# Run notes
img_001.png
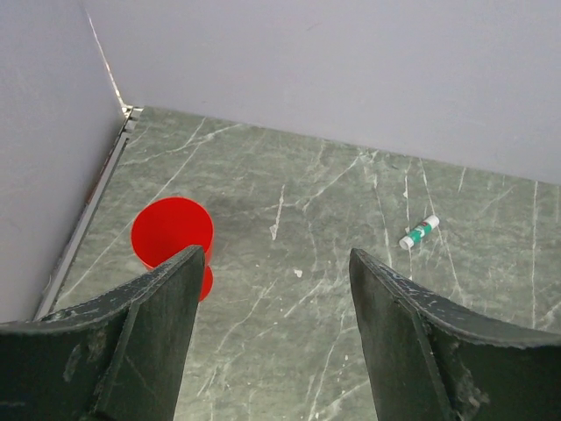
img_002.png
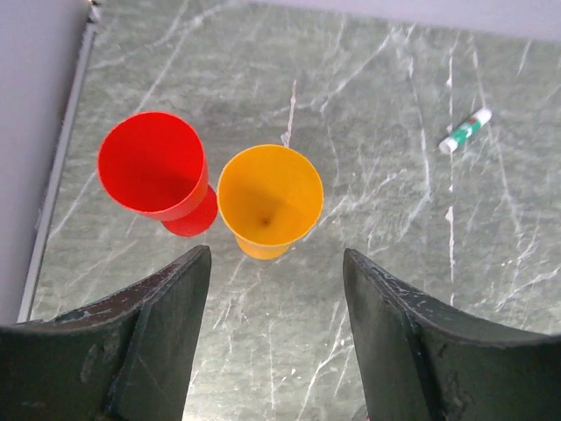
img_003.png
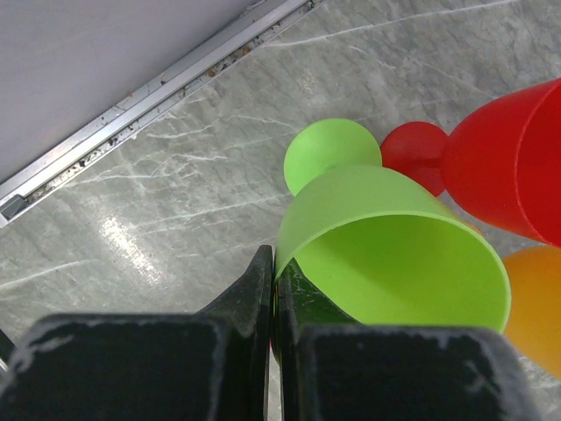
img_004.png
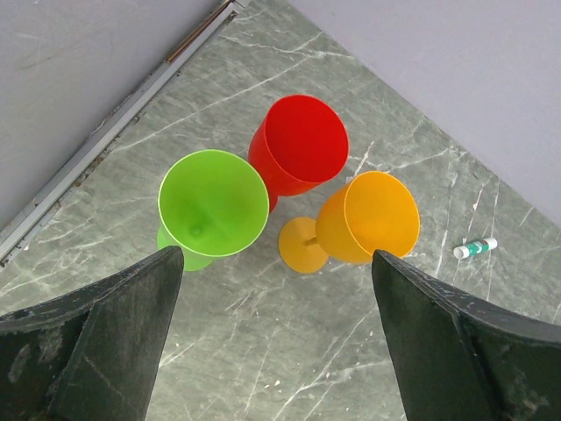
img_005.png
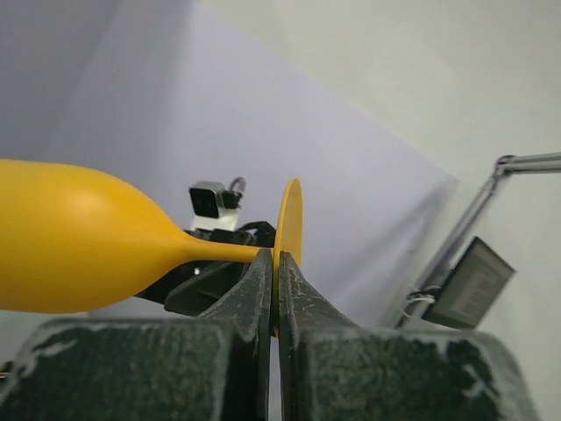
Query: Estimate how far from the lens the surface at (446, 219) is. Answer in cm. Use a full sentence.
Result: The z-distance from the camera to the surface at (446, 219) is 94.8 cm.
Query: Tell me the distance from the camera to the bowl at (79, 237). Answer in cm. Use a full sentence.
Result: In camera coordinates, the bowl at (79, 237) has a depth of 13.5 cm.
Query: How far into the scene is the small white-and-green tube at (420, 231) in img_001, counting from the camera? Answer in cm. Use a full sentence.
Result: The small white-and-green tube at (420, 231) in img_001 sits 56.3 cm from the camera.
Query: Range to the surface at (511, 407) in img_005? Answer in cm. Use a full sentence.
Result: The depth of the surface at (511, 407) in img_005 is 2.9 cm.
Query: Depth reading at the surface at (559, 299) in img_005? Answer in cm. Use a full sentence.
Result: The camera is separated from the surface at (559, 299) in img_005 by 99.6 cm.
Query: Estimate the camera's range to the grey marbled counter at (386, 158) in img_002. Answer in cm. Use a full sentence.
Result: The distance from the camera to the grey marbled counter at (386, 158) in img_002 is 45.7 cm.
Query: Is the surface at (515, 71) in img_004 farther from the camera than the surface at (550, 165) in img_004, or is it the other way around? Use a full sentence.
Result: From the camera's viewpoint, the farther of the surface at (515, 71) in img_004 and the surface at (550, 165) in img_004 is the surface at (550, 165) in img_004.
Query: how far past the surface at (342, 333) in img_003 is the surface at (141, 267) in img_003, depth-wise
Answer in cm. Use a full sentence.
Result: Seen from the camera, the surface at (141, 267) in img_003 lies further off than the surface at (342, 333) in img_003 by about 27.2 cm.
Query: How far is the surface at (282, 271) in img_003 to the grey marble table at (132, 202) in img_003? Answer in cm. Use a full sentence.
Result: The actual distance between the surface at (282, 271) in img_003 and the grey marble table at (132, 202) in img_003 is close to 22.8 cm.
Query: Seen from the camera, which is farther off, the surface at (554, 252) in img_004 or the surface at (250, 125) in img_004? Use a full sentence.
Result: Seen from the camera, of the surface at (554, 252) in img_004 and the surface at (250, 125) in img_004 the further one is the surface at (554, 252) in img_004.
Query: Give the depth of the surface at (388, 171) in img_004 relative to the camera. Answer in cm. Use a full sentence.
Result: The surface at (388, 171) in img_004 has a depth from the camera of 53.8 cm.
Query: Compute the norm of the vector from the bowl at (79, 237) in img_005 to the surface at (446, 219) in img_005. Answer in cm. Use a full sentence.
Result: In the real scene, the bowl at (79, 237) in img_005 and the surface at (446, 219) in img_005 are separated by 97.7 cm, point to point.
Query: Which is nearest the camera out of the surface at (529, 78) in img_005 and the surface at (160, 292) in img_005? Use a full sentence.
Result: When the surface at (529, 78) in img_005 and the surface at (160, 292) in img_005 are compared by distance to the camera, the closer is the surface at (160, 292) in img_005.
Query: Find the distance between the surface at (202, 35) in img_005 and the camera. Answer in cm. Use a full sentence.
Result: The surface at (202, 35) in img_005 sits 87.4 cm from the camera.
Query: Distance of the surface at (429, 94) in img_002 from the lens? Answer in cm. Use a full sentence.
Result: The camera is separated from the surface at (429, 94) in img_002 by 48.0 cm.
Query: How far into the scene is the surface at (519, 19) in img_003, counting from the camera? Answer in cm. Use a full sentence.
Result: The estimated depth of the surface at (519, 19) in img_003 from the camera is 30.6 cm.
